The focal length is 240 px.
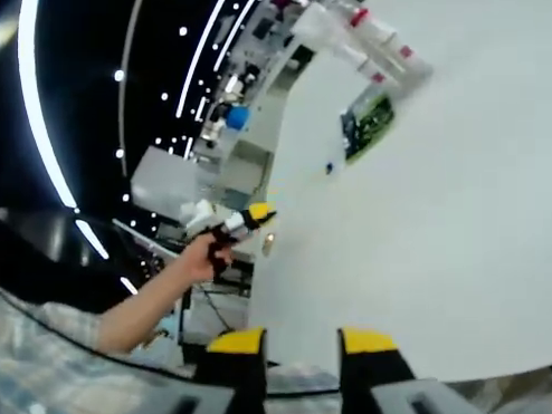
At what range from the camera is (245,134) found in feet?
9.805

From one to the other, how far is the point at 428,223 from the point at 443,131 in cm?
10.9

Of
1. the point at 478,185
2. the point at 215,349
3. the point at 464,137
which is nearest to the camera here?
the point at 215,349

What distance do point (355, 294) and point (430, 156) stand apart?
17.8 cm

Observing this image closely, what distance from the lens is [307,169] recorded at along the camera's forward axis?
50.5 centimetres

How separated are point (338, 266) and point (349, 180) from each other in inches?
5.22

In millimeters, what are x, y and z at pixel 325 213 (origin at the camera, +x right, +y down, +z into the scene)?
(80, 10, 373)

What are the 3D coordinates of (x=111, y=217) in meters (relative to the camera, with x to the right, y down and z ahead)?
(-3.342, 0.121, 3.867)

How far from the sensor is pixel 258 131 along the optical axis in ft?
9.511

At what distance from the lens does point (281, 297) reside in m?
0.410

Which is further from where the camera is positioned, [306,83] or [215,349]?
[306,83]

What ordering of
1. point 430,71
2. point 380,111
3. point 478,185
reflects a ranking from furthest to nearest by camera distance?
point 380,111 > point 430,71 > point 478,185

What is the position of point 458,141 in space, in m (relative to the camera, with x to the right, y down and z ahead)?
(0.180, -0.072, 0.176)

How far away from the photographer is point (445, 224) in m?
0.168

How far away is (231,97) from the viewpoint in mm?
4791

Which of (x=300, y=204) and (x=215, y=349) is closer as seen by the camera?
(x=215, y=349)

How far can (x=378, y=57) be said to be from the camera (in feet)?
0.888

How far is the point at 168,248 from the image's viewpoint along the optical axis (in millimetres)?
762

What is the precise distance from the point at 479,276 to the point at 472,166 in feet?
0.329

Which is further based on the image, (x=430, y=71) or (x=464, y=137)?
(x=430, y=71)

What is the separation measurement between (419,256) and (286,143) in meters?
0.630

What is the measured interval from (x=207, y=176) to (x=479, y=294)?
4214 millimetres

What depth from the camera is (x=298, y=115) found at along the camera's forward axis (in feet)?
2.456
